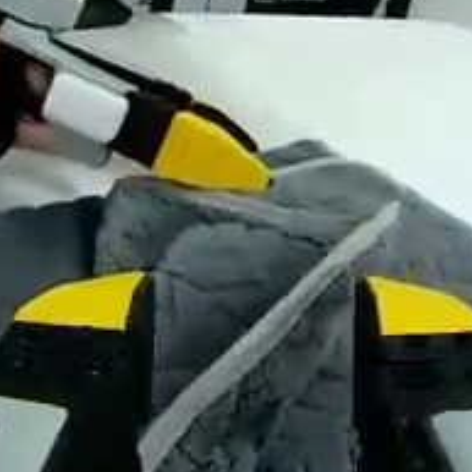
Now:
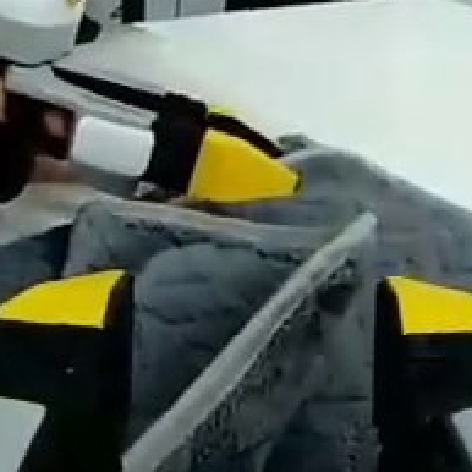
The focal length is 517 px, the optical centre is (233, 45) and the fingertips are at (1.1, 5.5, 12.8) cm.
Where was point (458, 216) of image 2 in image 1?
[460, 230]
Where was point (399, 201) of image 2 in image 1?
[407, 210]
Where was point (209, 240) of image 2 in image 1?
[238, 220]
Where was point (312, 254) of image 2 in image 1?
[336, 241]
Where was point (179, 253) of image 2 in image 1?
[210, 229]
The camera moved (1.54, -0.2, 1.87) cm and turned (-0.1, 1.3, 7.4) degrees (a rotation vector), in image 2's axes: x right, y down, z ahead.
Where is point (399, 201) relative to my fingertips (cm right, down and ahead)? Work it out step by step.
Match in image 1: (407, 210)
Lens distortion: significant, but it mostly cancels in the depth
With the camera's turn undone = (407, 210) rotated by (0.1, -1.3, -7.4) degrees = (413, 185)
Disparity in y = 185 - 201 = -16 px
Pixels from centre = 185 - 45 = 140 px
Depth = (focal length * move down - pixels from centre * move ahead) / disparity = (517 * (-0.2) - 140 * 1.87) / (-16) = (-103.4 - 261.8) / (-16) = -365.2 / (-16) = 22.8 cm
Right of the camera: about 7.9 cm
Down from the camera: about 7.4 cm
Offset = (right, down, depth) - fingertips = (7.9, 7.4, 22.8) - (1.1, 5.5, 12.8) = (6.8, 1.9, 10.0) cm
Would closing now pinch that exact spot? no
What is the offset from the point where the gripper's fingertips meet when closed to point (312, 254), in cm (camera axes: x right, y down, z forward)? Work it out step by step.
Match in image 1: (336, 241)
Lens distortion: too large to triangulate
Depth by eye: about 15.4 cm
Right of the camera: about 2.5 cm
Down from the camera: about 6.7 cm
Offset = (right, down, depth) - fingertips = (2.5, 6.7, 15.4) - (1.1, 5.5, 12.8) = (1.4, 1.2, 2.6) cm
Would closing now pinch that exact spot? no
